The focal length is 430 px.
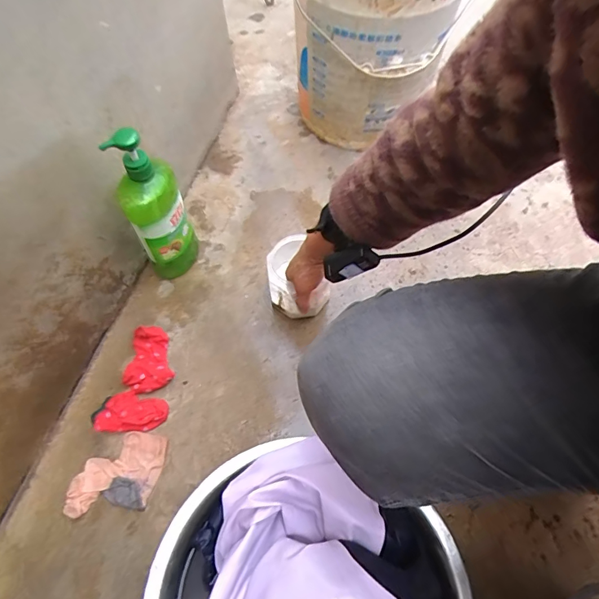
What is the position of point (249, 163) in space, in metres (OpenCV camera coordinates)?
(-0.100, -0.273, 0.861)

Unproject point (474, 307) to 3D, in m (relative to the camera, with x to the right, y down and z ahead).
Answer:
(0.123, 0.006, 0.303)

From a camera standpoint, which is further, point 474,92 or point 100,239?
point 100,239

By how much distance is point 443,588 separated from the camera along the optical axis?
461 mm

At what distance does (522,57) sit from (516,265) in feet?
1.91

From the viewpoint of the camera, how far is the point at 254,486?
1.514ft

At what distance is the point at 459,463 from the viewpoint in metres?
0.29

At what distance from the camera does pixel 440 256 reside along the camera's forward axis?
75.7 cm

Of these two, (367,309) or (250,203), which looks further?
(250,203)

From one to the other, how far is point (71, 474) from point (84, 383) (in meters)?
0.13

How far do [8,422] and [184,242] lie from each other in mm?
347

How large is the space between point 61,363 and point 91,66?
40.6cm

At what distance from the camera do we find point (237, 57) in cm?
101.2

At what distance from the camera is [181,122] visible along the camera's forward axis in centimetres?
77.2

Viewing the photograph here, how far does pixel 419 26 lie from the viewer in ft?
2.20

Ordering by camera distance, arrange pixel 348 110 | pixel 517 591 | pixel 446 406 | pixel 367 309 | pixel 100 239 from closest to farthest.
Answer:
pixel 446 406 < pixel 367 309 < pixel 517 591 < pixel 100 239 < pixel 348 110

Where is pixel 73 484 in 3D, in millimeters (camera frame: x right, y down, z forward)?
(-311, 253, 590)

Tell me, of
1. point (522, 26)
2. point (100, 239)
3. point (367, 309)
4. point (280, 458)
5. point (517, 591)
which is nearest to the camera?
point (522, 26)

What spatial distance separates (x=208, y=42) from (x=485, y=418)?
841 mm

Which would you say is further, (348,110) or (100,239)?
(348,110)

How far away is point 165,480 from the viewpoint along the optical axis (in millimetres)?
597

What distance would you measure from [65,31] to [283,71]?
0.58 meters

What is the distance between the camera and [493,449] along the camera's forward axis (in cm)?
28.6
